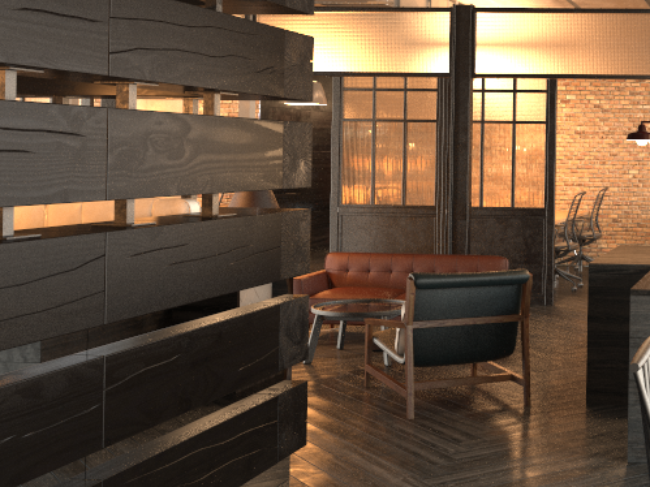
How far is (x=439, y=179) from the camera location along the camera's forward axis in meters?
10.8

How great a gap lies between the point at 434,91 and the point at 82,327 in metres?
7.43

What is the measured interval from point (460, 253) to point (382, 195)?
1.58 m

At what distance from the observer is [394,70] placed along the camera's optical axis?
9.78 m

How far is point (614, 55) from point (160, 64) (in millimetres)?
5858

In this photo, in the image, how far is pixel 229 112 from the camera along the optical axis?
1571cm

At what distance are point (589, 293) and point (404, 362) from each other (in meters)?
1.11

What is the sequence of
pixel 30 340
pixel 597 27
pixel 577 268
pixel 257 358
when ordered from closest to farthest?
pixel 30 340 < pixel 257 358 < pixel 597 27 < pixel 577 268

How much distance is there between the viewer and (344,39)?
32.6 feet

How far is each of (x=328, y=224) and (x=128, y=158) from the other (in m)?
13.9

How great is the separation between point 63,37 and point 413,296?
9.96ft

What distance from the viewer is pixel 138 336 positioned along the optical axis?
4.10 metres

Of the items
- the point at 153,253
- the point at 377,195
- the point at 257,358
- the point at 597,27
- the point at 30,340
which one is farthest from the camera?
the point at 377,195

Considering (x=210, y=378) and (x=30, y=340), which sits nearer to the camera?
(x=30, y=340)

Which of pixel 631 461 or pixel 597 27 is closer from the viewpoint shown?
pixel 631 461

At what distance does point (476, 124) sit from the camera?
1061 centimetres

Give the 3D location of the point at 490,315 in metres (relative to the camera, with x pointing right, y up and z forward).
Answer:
(0.93, -0.43, 6.36)

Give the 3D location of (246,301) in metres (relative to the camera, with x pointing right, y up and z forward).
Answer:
(-0.28, -0.23, 4.79)

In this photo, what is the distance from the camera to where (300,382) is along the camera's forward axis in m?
5.21

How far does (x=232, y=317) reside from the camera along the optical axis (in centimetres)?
458

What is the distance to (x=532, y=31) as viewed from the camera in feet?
30.5

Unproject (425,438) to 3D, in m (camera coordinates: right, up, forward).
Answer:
(0.51, -1.00, 5.78)

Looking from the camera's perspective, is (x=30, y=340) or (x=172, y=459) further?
(x=172, y=459)
